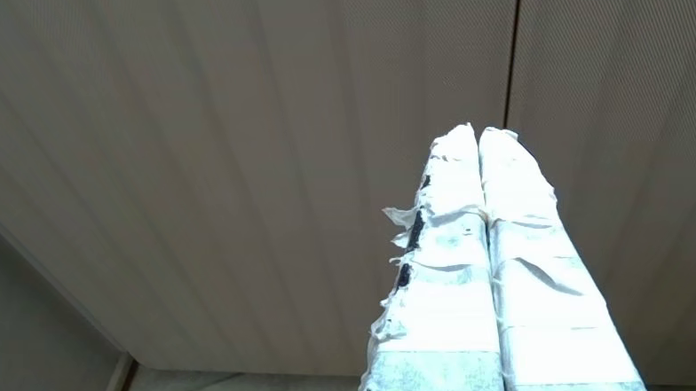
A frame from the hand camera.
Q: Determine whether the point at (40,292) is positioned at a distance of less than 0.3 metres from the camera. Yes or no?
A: No.
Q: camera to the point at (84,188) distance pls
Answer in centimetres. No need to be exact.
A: Roughly 48 centimetres.
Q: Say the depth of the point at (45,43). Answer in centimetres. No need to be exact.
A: Its depth is about 37 centimetres.
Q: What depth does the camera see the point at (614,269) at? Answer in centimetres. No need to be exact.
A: The camera is 48 centimetres from the point at (614,269).
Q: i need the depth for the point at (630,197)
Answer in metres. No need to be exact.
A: I'd say 0.40 metres.
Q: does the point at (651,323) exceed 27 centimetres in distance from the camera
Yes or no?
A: Yes.
